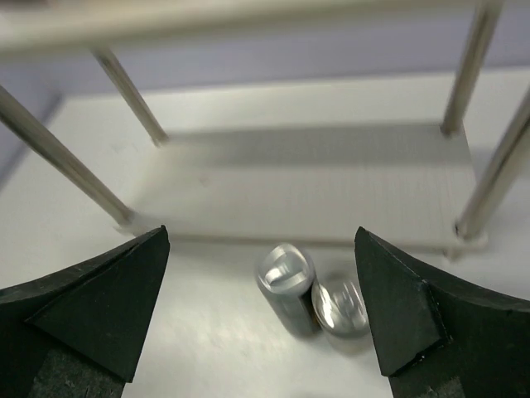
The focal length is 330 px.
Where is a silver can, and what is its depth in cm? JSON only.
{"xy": [286, 273], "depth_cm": 30.8}
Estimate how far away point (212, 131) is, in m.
0.668
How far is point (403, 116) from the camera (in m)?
0.579
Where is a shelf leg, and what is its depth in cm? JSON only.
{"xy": [15, 116], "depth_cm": 31.7}
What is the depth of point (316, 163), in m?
0.481
